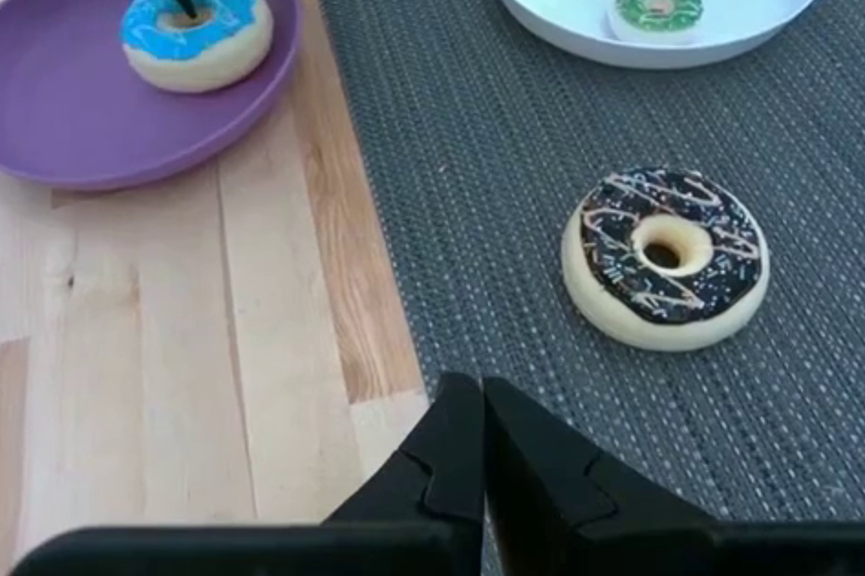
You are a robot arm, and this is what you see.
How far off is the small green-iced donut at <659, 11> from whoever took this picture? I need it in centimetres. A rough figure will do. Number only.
32

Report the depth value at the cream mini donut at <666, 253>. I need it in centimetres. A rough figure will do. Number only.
25

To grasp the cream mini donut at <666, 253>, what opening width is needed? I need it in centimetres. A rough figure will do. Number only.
8

